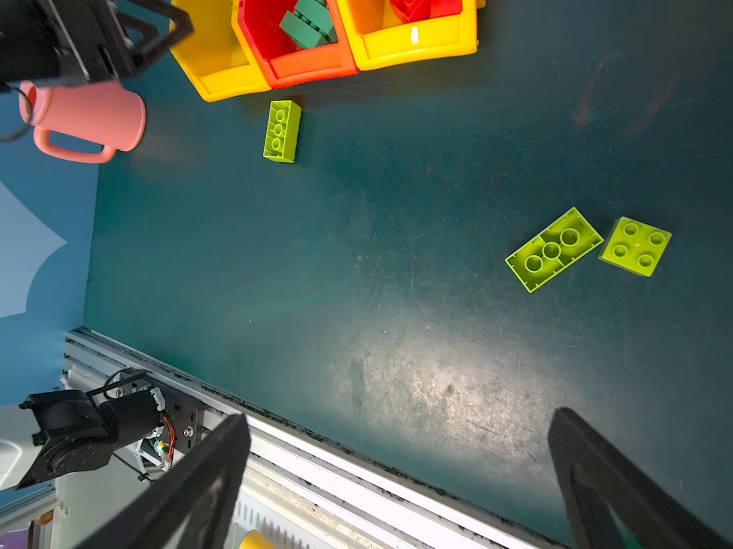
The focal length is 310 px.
| closer to camera (the spot at pixel (x=221, y=158) vs the spot at pixel (x=650, y=278)) | The spot at pixel (x=650, y=278). |
| sensor-to-spot at pixel (x=724, y=276) distance | 20.2 centimetres. |
| distance camera to the spot at pixel (x=54, y=416) | 38.0 centimetres. |
| direct distance the spot at pixel (x=381, y=178)–the spot at pixel (x=54, y=416) | 45.0 centimetres. |
| the spot at pixel (x=381, y=178) observed depth | 32.8 centimetres. |
